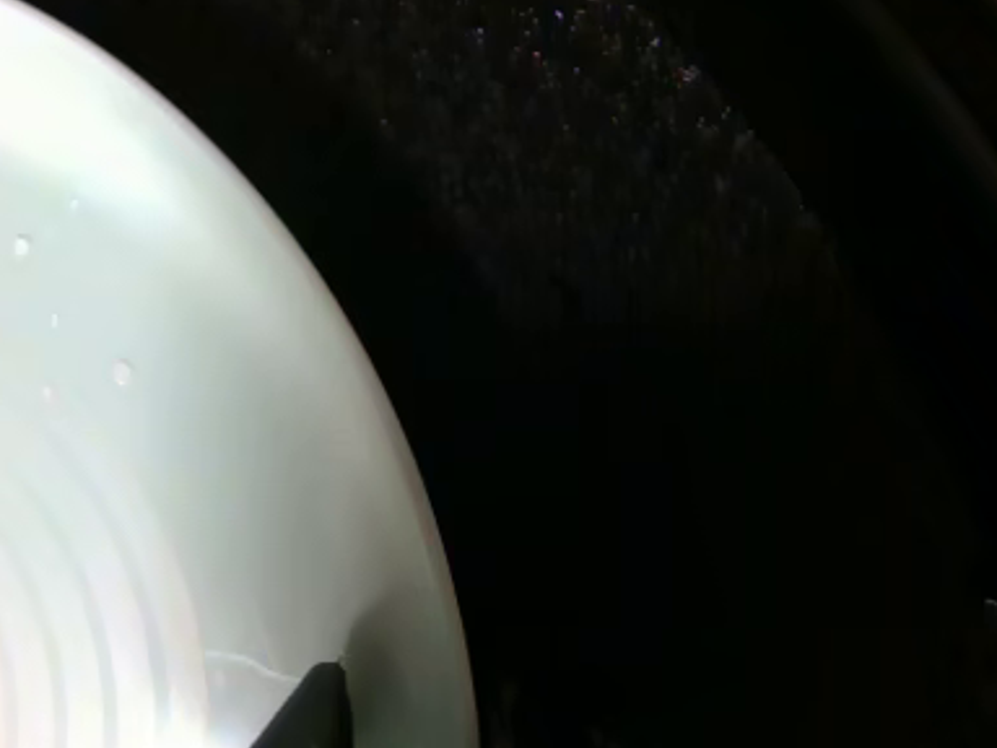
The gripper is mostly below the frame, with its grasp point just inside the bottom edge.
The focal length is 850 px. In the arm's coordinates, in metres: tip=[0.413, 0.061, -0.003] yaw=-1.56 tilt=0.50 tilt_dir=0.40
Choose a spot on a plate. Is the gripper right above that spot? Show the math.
Plate: at (29, 507)
Where the gripper would land: (403, 737)
Error right in the picture ≈ -0.048 m
Error up in the picture ≈ 0.026 m
Picture right, in the arm's axes = (cos(yaw), sin(yaw)) = (cos(-1.56), sin(-1.56)) = (0.011, -1.000)
Picture up, in the arm's axes = (-sin(yaw), cos(yaw)) = (1.000, 0.011)
Move = error right * picture right + error up * picture up = -0.048 * (0.011, -1.000) + 0.026 * (1.000, 0.011) = (0.025, 0.048) m
Goal = tip + move = (0.413, 0.061) + (0.025, 0.048) = (0.438, 0.109) m
Distance to move = sqrt(0.025^2 + 0.048^2) = 0.054 m
Lined up (within 0.02 m)? 0.054 >= 0.02, so no
